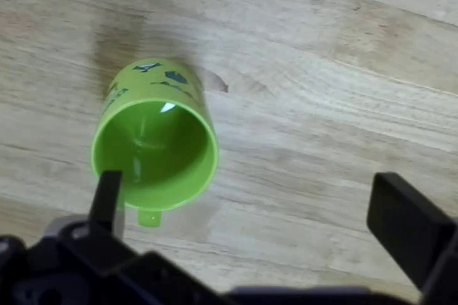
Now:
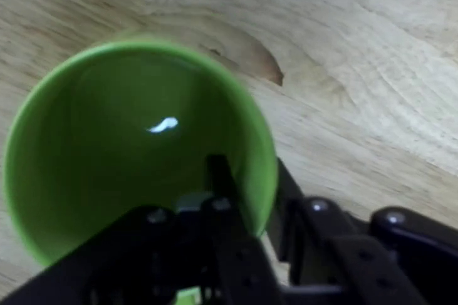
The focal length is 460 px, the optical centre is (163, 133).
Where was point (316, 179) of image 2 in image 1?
[259, 140]
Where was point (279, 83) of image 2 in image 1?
[226, 91]
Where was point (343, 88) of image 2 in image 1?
[264, 87]
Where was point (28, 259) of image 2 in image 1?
hidden
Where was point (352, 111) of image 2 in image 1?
[273, 99]
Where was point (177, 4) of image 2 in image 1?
[158, 59]
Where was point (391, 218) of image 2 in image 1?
on the gripper
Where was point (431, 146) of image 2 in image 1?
[325, 109]
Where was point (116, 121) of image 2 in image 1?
[135, 128]
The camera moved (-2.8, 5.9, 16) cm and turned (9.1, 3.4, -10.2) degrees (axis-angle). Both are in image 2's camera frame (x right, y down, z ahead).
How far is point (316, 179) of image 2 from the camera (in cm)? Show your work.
Same point in image 1: (259, 140)
Lens distortion: small
With the camera's turn undone = (259, 140) rotated by (-9.1, -3.4, 10.2) degrees = (223, 228)
Parallax in x = 223 - 316 = -93 px
Pixels from centre = 223 - 163 = 60 px
Depth = (focal length · move right - pixels from centre · move ahead) / parallax = (460 · (-2.8) - 60 · 16) / (-93) = (-1288 - 960) / (-93) = -2248 / (-93) = 24.2 cm
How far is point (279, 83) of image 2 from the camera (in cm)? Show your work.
Same point in image 1: (226, 91)
Lens distortion: small
With the camera's turn undone = (226, 91) rotated by (-9.1, -3.4, 10.2) degrees = (198, 173)
Parallax in y = 173 - 83 = 90 px
Pixels from centre = 173 - 133 = 40 px
Depth = (focal length · move down - pixels from centre · move ahead) / parallax = (460 · 5.9 - 40 · 16) / 90 = (2714 - 640) / 90 = 2074 / 90 = 23.0 cm
